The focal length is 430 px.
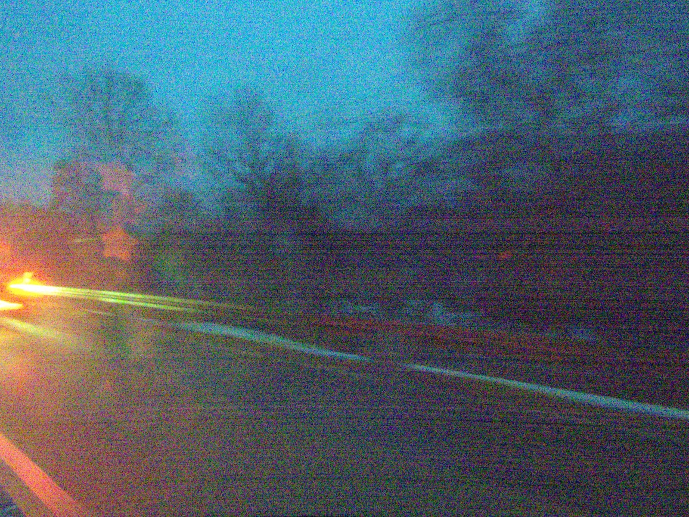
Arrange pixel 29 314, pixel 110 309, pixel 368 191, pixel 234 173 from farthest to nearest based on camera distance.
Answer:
1. pixel 234 173
2. pixel 368 191
3. pixel 110 309
4. pixel 29 314

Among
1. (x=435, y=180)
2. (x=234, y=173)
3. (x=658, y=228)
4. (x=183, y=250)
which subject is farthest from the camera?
(x=183, y=250)

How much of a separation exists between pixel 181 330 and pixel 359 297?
1071 cm

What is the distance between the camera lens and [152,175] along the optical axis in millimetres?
45026

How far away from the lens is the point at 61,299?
29.0 feet

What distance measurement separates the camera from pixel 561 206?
2087 cm

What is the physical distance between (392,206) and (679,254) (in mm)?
23419

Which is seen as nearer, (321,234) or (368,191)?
(321,234)

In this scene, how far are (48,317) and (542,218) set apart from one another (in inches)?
741

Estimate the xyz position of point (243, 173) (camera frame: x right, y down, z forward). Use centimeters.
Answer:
(-1047, -851, 4382)

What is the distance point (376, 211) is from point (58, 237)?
56.8 m

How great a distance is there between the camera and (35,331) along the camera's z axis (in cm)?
849

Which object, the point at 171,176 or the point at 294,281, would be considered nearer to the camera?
the point at 294,281

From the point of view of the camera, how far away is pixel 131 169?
41.8 meters

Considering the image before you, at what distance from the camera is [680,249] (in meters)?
23.1

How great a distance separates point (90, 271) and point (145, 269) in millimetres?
5669

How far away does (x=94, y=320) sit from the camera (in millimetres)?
11569

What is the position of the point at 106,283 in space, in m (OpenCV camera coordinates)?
(-26.05, 2.67, 45.35)

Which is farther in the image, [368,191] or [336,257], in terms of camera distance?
[368,191]

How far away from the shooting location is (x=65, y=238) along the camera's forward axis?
65769 mm

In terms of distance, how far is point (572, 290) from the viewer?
19.4 metres

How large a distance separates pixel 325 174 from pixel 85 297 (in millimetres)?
20363

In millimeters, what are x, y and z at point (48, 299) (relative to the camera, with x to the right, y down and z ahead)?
(-6161, 832, 8562)
